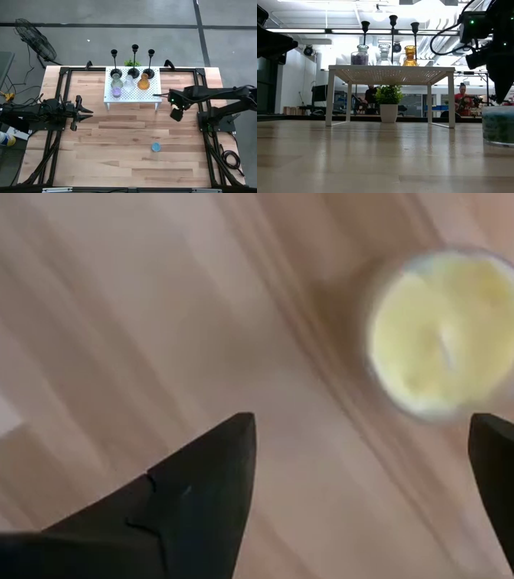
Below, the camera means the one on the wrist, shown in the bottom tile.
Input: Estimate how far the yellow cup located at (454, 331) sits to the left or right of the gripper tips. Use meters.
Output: 0.027 meters to the right
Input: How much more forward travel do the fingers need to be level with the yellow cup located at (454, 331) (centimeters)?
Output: Roughly 3.8 centimeters
